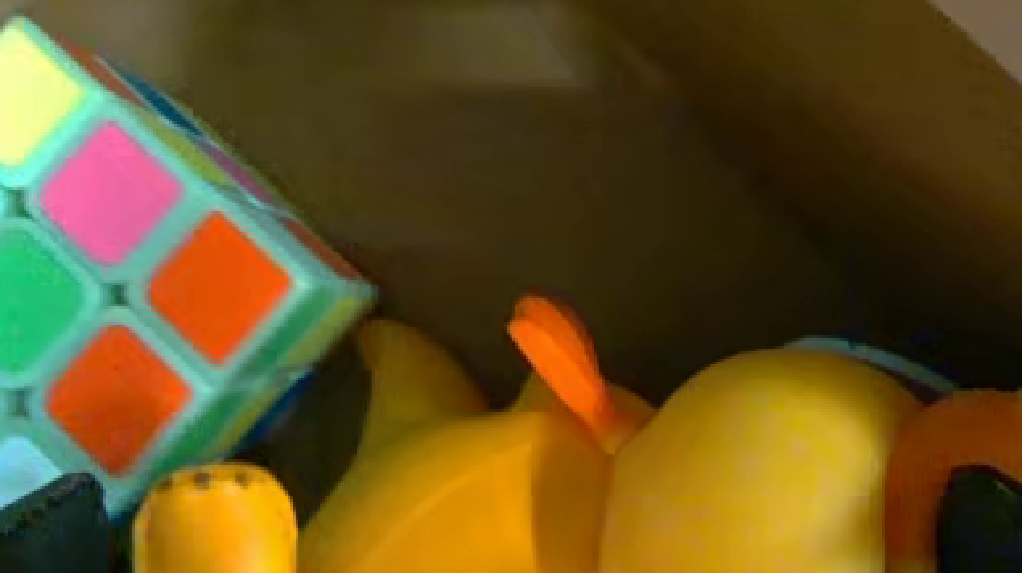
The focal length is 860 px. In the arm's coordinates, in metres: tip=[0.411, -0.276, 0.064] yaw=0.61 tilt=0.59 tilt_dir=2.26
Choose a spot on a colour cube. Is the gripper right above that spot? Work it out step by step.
Colour cube: at (59, 302)
Going straight down, the gripper lands at: (526, 516)
Error right in the image ≈ -0.064 m
Error up in the image ≈ 0.024 m
Image right, in the arm's axes = (cos(yaw), sin(yaw)) = (cos(0.61), sin(0.61)) = (0.820, 0.573)
Image up, in the arm's axes = (-sin(yaw), cos(yaw)) = (-0.573, 0.820)
Move = error right * image right + error up * image up = -0.064 * (0.820, 0.573) + 0.024 * (-0.573, 0.820) = (-0.066, -0.017) m
Target = tip + move = (0.411, -0.276) + (-0.066, -0.017) = (0.345, -0.293) m
Length of the move = sqrt((-0.066)^2 + (-0.017)^2) = 0.068 m
Lined up (within 0.02 m)? 0.068 >= 0.02, so no
